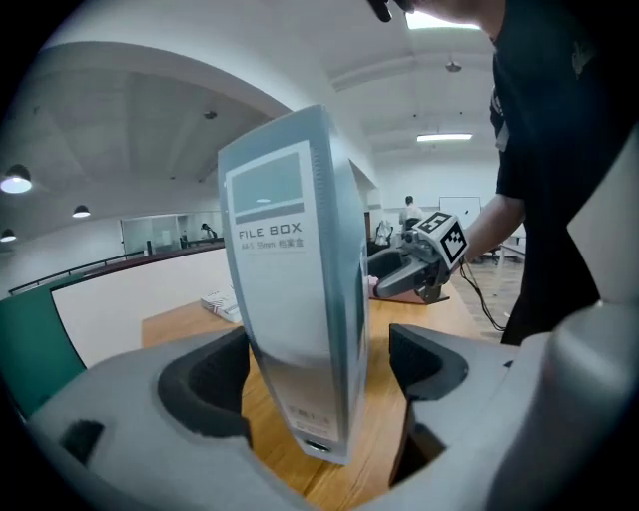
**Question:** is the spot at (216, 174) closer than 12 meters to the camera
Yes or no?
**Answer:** yes

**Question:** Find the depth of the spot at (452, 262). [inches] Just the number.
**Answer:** 7.9

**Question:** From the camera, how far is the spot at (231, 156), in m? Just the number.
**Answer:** 0.072

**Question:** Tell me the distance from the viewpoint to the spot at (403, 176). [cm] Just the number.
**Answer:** 382.4

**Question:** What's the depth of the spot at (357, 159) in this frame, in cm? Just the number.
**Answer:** 267.4

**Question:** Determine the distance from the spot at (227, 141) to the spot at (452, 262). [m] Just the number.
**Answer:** 4.836

